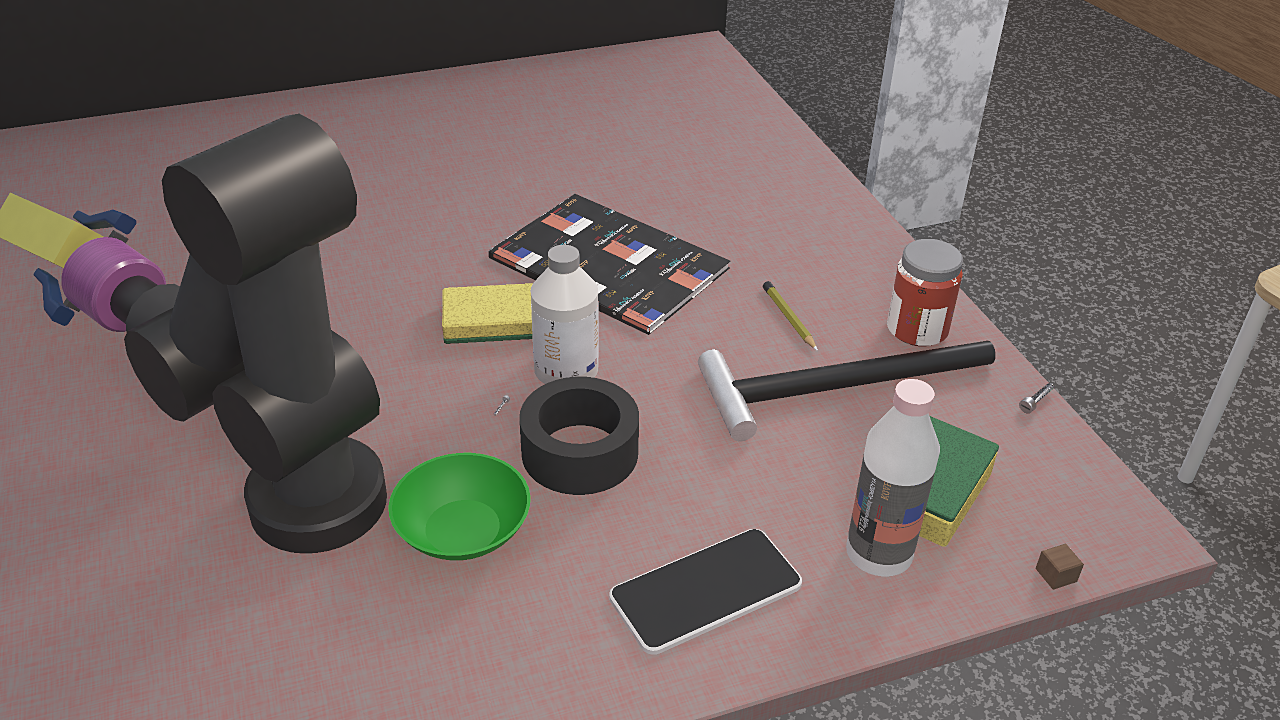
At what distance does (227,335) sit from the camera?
3.265 ft

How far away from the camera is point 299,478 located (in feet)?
3.344

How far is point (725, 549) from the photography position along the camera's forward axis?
41.36 inches

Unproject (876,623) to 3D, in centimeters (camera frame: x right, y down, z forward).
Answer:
(19.6, 21.9, 100.3)

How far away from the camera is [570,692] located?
94.5cm

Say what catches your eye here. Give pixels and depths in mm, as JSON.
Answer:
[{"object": "block", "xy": [41, 230], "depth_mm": 1207}, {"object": "book", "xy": [617, 260], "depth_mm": 1378}]

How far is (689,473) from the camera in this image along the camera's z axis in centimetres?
113.3

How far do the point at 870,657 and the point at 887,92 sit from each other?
6.222 feet

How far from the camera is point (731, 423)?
1157 mm

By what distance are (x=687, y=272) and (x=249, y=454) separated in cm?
55.1

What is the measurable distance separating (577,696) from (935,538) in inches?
13.76

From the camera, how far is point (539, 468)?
43.47 inches

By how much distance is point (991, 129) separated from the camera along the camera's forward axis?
331.0 cm

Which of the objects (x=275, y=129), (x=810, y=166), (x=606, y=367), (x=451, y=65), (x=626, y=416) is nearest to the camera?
(x=275, y=129)

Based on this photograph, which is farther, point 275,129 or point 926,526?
point 926,526

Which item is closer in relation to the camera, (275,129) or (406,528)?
(275,129)

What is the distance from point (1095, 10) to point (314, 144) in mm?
3659

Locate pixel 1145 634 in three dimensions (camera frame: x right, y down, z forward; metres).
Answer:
(0.838, 0.455, 2.001)
